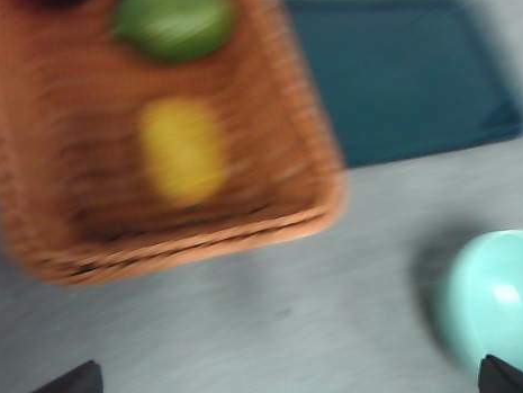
To move the wicker basket at column 57, row 91 farther from the middle of the picture, which way would it have to go, left or right?
Answer:
left
In the camera's view, which way, left or right, should the green fruit at column 173, row 18 be pushed to move it toward the gripper?
Answer:
right
Which of the gripper's sides, right or left, faces away from the green fruit at column 173, row 18 from the wrist camera's view?
Answer:
right
Could the gripper sweep through the whole right half of the photo and hit the part of the wicker basket at column 57, row 91?
Answer:
no
